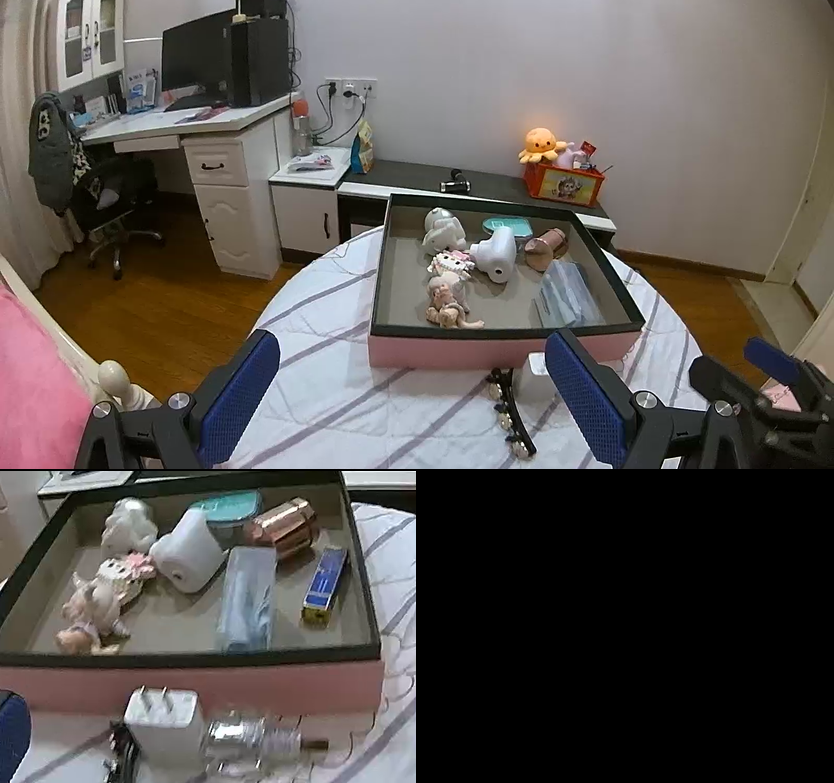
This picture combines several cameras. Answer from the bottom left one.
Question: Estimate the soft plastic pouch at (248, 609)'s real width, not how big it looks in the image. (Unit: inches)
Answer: ~1.3 inches

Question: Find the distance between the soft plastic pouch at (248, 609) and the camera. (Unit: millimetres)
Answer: ~277 millimetres

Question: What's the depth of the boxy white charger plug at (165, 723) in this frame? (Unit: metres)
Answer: ~0.243 metres

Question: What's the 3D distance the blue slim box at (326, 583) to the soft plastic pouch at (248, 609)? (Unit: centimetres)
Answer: ~9.7 centimetres

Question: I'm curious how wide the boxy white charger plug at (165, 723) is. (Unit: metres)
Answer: ~0.045 metres

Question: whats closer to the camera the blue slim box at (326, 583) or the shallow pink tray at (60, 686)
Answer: the shallow pink tray

